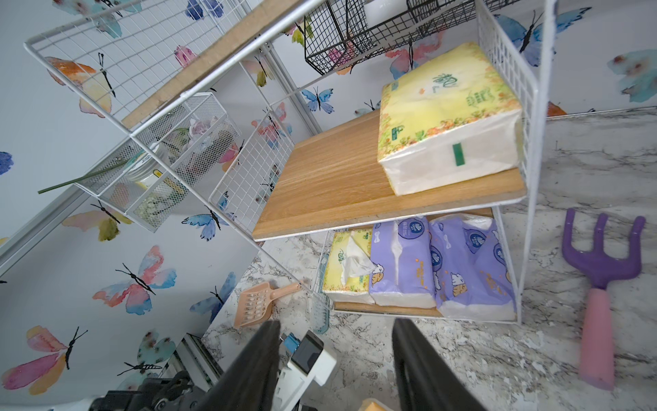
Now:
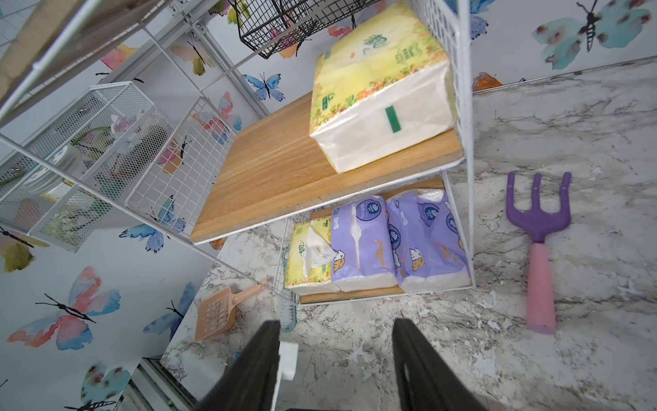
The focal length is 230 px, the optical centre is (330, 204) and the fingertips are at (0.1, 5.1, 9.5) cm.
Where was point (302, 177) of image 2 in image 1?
[359, 194]
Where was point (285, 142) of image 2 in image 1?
[343, 159]
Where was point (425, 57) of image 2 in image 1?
[497, 104]
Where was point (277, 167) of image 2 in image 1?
[335, 181]
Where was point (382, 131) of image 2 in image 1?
[446, 163]
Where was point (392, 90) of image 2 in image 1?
[462, 130]
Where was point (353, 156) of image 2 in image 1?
[415, 182]
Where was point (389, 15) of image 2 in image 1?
[459, 56]
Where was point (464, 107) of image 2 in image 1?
[533, 152]
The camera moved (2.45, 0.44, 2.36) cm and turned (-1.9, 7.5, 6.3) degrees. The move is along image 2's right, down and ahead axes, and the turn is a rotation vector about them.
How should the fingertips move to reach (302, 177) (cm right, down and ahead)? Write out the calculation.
Match in image 1: (359, 194)
Lens distortion: small
Corrected for the turn = (359, 194) rotated by (1.9, -7.5, -6.3) degrees = (327, 185)
Disparity in x = 327 - 302 = 25 px
Pixels from centre = 327 - 330 = -3 px
Depth = (focal length * move right - pixels from centre * move ahead) / disparity = (230 * 2.45 - (-3) * 2.36) / 25 = (563.5 - (-7.08)) / 25 = 570.58 / 25 = 22.8 cm
Right of the camera ≈ -2.7 cm
Down from the camera ≈ -2.4 cm
Offset = (right, down, depth) - fingertips = (-2.7, -2.4, 22.8) - (0.1, 5.1, 9.5) = (-2.8, -7.5, 13.3) cm
Between the fingers? no
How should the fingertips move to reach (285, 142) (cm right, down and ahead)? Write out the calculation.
Match in image 1: (343, 159)
Lens distortion: small
Corrected for the turn = (343, 159) rotated by (1.9, -7.5, -6.3) degrees = (307, 151)
Disparity in x = 307 - 285 = 22 px
Pixels from centre = 307 - 330 = -23 px
Depth = (focal length * move right - pixels from centre * move ahead) / disparity = (230 * 2.45 - (-23) * 2.36) / 22 = (563.5 - (-54.28)) / 22 = 617.78 / 22 = 28.1 cm
Right of the camera ≈ -5.4 cm
Down from the camera ≈ -7.0 cm
Offset = (right, down, depth) - fingertips = (-5.4, -7.0, 28.1) - (0.1, 5.1, 9.5) = (-5.5, -12.1, 18.6) cm
Between the fingers? no
